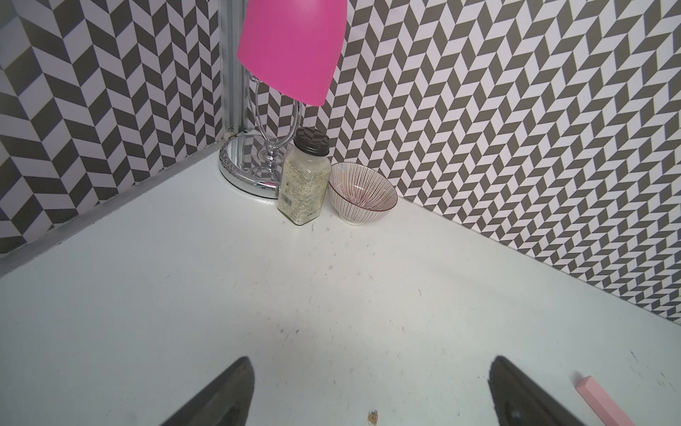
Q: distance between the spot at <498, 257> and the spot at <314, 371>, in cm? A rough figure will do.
43 cm.

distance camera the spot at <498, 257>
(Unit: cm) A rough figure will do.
50 cm.

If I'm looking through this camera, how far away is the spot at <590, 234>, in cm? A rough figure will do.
53 cm.

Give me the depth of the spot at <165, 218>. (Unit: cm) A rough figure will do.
28 cm.

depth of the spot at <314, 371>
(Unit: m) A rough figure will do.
0.22 m.

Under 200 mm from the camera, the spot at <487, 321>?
No.

